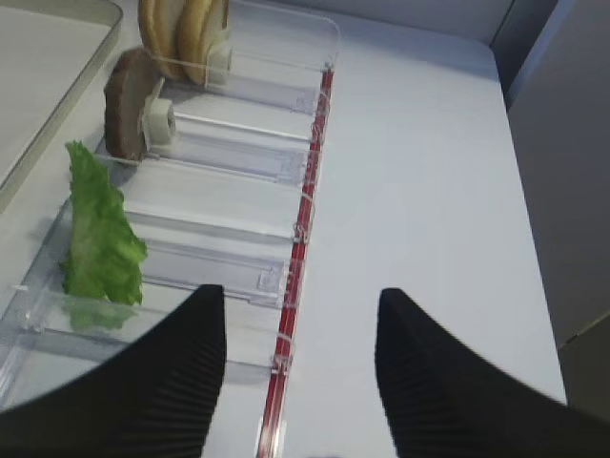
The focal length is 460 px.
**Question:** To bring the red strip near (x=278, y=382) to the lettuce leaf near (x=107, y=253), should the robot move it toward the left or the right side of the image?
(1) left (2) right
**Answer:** 1

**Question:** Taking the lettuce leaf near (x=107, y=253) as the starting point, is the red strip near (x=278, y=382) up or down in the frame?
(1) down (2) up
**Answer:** 1

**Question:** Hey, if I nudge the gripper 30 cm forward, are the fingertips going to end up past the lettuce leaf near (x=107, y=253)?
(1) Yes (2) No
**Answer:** 1

